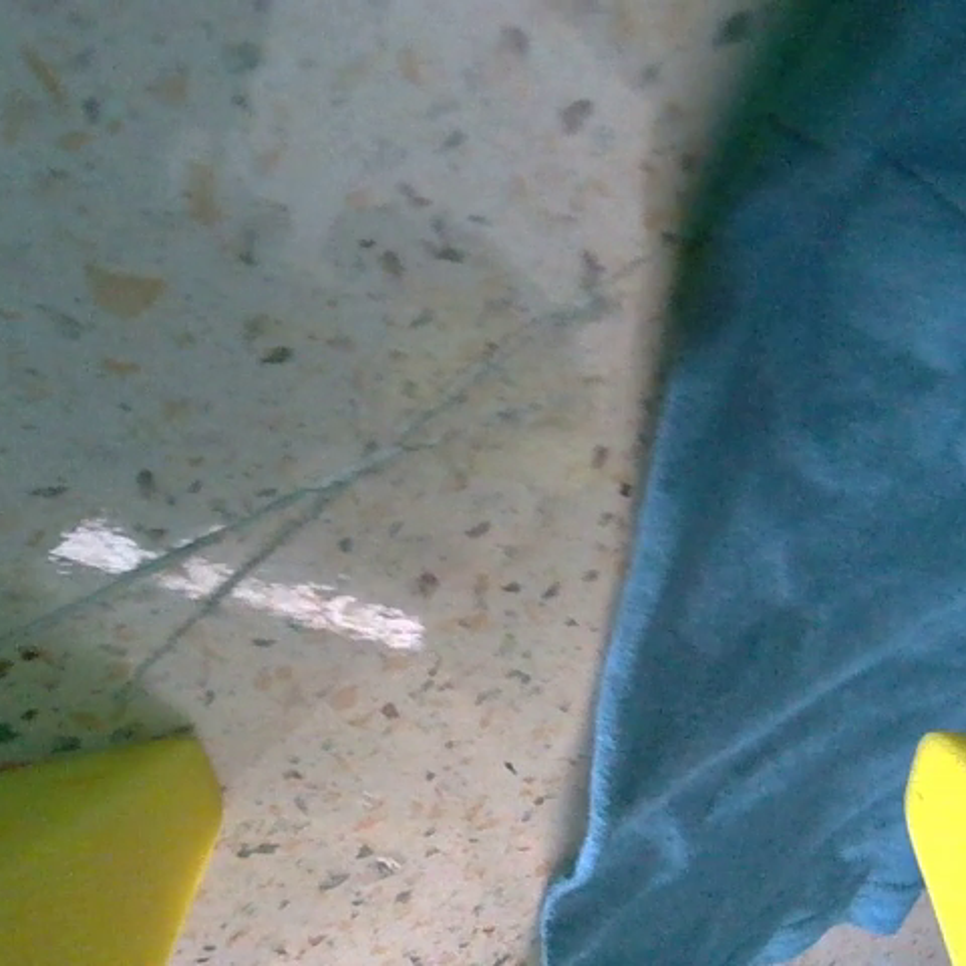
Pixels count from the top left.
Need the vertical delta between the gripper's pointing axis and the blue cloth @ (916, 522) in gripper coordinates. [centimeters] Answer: up: 0.7 cm
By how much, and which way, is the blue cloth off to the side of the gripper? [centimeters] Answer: right: 6.0 cm
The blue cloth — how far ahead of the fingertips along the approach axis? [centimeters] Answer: roughly 4.7 cm
